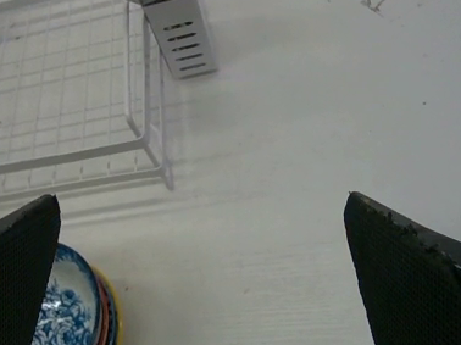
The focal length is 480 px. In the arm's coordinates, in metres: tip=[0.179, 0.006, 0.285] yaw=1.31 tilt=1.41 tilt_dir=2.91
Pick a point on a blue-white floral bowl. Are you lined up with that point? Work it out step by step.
Blue-white floral bowl: at (70, 313)
Where the gripper would land if it went straight down: (276, 331)
Gap right in the image ≈ -0.147 m
Gap up in the image ≈ 0.007 m
Image right, in the arm's axes = (cos(yaw), sin(yaw)) = (cos(1.31), sin(1.31)) = (0.258, 0.966)
Image up, in the arm's axes = (-sin(yaw), cos(yaw)) = (-0.966, 0.258)
Move = gap right × image right + gap up × image up = -0.147 × (0.258, 0.966) + 0.007 × (-0.966, 0.258) = (-0.045, -0.140) m
Target = tip + move = (0.179, 0.006) + (-0.045, -0.140) = (0.134, -0.134) m
Length of the move = √((-0.045)² + (-0.140)²) = 0.147 m
Lined up (within 0.02 m)? 0.147 ≥ 0.02, so no
